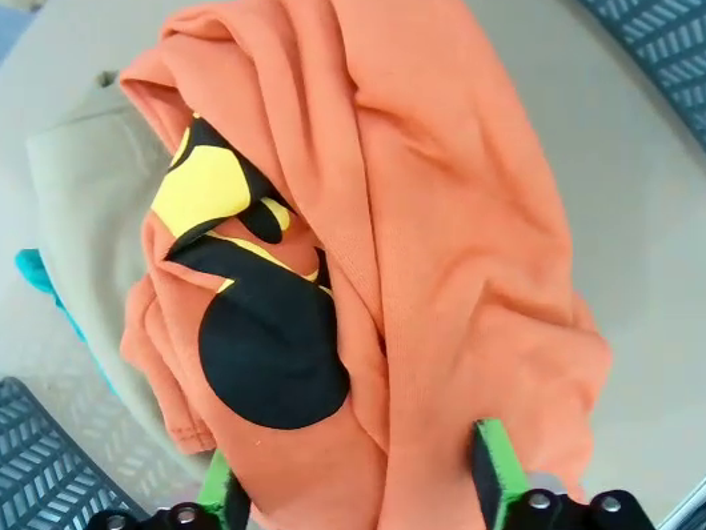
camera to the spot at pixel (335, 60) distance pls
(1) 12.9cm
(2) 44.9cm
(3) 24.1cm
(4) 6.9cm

(1)

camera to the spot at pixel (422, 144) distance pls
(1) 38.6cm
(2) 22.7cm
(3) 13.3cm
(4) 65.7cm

(3)

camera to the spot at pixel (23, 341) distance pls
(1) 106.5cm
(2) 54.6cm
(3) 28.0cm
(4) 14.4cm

(3)

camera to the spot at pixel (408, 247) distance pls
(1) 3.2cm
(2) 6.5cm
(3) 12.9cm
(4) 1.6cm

(3)

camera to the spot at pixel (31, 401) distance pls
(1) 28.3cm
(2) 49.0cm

(1)

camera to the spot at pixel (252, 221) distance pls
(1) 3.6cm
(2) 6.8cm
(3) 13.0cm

(3)

